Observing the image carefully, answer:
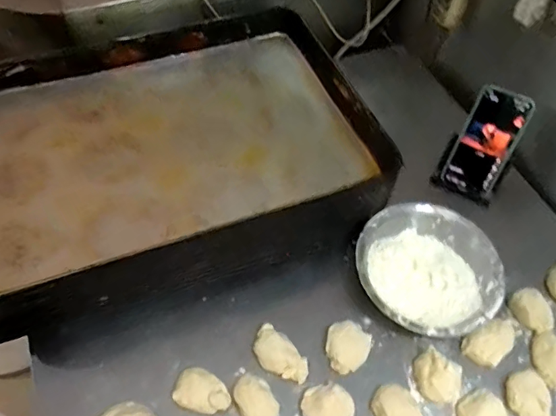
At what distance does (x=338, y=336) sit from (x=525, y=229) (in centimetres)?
40.9

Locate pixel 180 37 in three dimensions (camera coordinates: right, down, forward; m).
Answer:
(-0.163, -0.285, 0.812)

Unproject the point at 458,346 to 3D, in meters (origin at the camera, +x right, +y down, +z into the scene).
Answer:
(0.235, 0.180, 0.630)

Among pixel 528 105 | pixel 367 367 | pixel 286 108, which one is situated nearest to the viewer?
pixel 367 367

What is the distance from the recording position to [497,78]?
0.855 metres

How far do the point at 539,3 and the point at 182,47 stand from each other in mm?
547

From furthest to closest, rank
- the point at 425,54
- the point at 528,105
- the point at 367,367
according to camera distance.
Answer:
the point at 425,54 > the point at 528,105 > the point at 367,367

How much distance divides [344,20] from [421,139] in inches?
11.19

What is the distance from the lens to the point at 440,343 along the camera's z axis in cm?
62.8

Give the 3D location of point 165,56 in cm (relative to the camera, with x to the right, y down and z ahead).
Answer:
(-18.9, -25.5, 81.6)

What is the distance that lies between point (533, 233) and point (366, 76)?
42.7 centimetres

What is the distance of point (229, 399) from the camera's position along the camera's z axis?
1.899 ft

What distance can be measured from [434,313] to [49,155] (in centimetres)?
58.4

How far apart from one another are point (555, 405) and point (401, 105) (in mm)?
604

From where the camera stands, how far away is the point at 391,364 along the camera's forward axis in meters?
0.619

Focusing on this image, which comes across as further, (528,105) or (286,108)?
(286,108)

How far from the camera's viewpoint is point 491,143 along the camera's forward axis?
2.406 feet

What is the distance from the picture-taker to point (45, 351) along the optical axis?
0.612 metres

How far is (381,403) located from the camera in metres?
0.575

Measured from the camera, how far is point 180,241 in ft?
1.886

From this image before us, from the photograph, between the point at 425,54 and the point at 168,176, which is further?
the point at 425,54

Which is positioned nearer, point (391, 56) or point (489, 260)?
point (489, 260)

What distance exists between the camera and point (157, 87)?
32.11 inches
